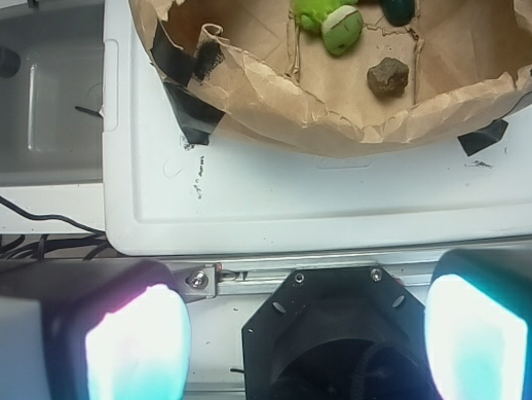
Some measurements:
Trimming the image from the top edge downward, which of the white plastic lid or the rock stays visible longer?
Options: the rock | the white plastic lid
the white plastic lid
If you convert top-origin pixel y to y-up coordinates using y' = height - y, which has the larger y', the white plastic lid or the rock?
Options: the rock | the white plastic lid
the rock
